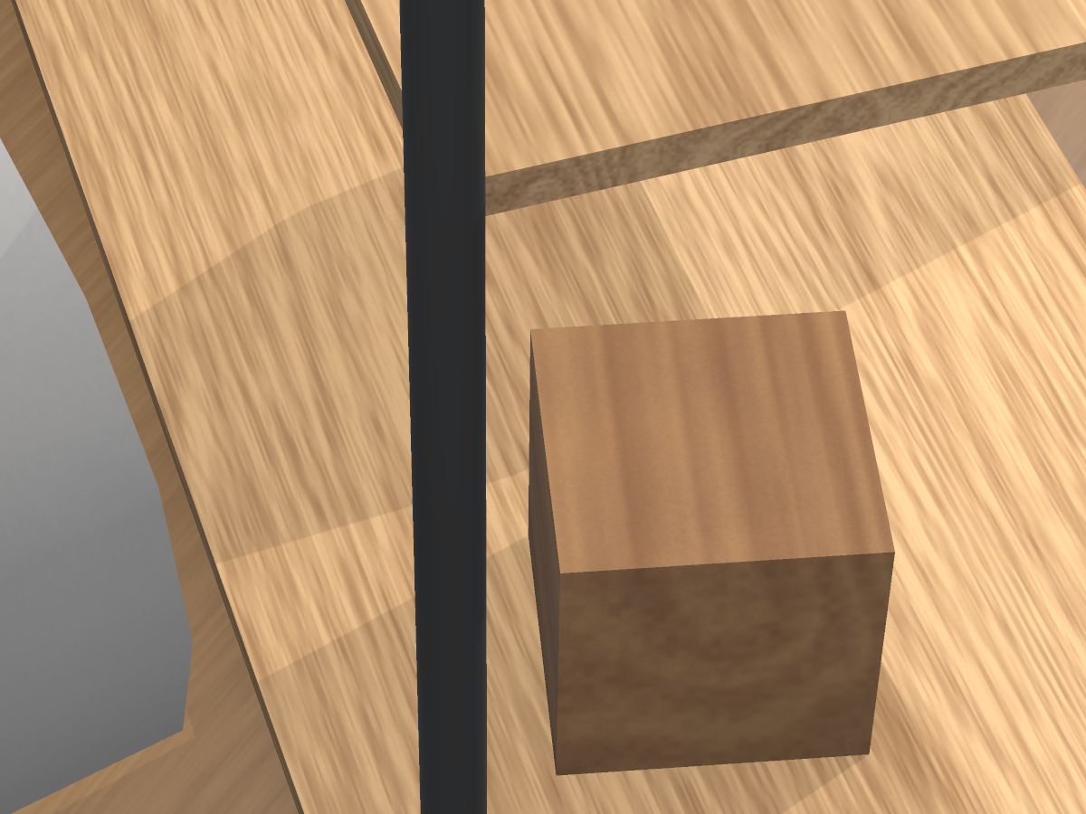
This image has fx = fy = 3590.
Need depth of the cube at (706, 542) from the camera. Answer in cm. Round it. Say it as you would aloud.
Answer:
Fifty-eight centimetres.
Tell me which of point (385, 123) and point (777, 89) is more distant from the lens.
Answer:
Point (385, 123).
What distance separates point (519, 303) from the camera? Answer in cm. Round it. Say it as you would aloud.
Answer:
Sixty-nine centimetres.
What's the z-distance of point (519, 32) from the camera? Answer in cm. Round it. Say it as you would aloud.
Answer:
Forty centimetres.
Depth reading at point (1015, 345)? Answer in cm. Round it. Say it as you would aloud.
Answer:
Sixty-eight centimetres.
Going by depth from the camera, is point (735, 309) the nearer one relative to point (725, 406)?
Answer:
No.
